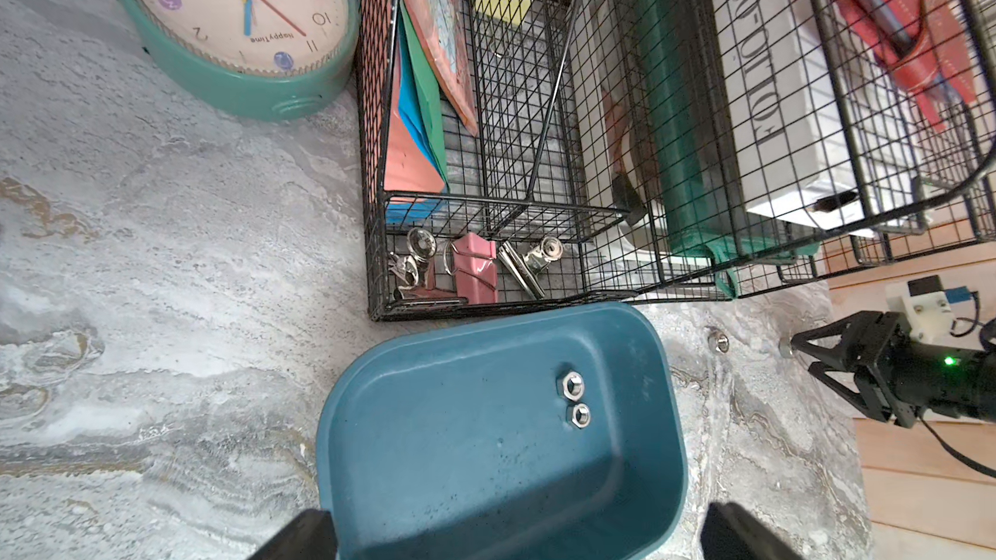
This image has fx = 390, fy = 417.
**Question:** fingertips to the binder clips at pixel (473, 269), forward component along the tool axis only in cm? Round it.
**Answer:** The forward distance from the fingertips along the gripper's pointing direction to the binder clips at pixel (473, 269) is 19 cm.

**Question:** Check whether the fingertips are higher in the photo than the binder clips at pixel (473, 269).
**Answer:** No.

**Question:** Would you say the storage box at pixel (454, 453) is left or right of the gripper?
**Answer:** Horizontally, the storage box at pixel (454, 453) is offset from the gripper to the left.

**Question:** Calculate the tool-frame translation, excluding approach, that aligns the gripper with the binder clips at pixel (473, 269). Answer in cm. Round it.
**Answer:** In the gripper's own frame, pointing the fingers straight at the binder clips at pixel (473, 269) calls for a shift of 3 cm left and 2 cm down.

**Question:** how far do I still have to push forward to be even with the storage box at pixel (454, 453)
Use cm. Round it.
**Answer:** The remaining forward travel before the fingers are even with the storage box at pixel (454, 453) is 14 cm.

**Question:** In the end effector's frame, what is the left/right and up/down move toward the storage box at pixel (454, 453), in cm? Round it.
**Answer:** In the gripper's frame, pointing the fingers straight at the storage box at pixel (454, 453) calls for a shift of 4 cm left and 13 cm down.

